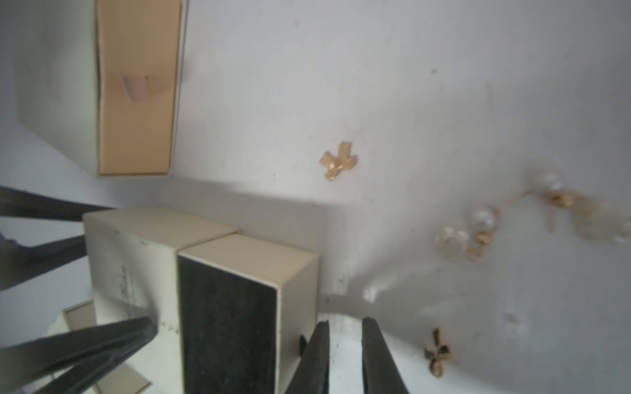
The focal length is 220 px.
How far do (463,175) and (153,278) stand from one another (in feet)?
0.451

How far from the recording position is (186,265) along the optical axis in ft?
0.303

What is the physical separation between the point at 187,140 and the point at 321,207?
9.2 centimetres

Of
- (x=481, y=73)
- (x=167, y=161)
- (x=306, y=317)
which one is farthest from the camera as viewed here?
(x=167, y=161)

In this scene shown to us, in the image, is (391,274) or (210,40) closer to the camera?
(391,274)

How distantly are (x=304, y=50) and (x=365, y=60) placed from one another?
0.028 metres

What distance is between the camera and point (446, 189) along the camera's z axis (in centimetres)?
8.2

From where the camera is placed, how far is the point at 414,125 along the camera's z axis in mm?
83

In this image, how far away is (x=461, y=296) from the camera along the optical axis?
83 mm

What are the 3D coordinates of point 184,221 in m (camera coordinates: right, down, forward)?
(-0.079, 0.010, 0.125)

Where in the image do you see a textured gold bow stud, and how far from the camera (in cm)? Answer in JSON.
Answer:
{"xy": [338, 165], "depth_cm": 9.6}

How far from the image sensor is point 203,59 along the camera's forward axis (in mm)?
117

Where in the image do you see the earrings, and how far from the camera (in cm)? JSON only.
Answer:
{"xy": [478, 231], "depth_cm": 7.9}

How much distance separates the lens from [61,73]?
0.109m

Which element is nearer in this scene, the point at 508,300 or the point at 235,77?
the point at 508,300

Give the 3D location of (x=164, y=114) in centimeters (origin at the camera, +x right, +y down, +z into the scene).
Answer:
(-9.2, -4.7, 12.8)

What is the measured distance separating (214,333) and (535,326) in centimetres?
12.0

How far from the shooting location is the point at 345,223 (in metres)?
0.098

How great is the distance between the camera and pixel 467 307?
0.273ft
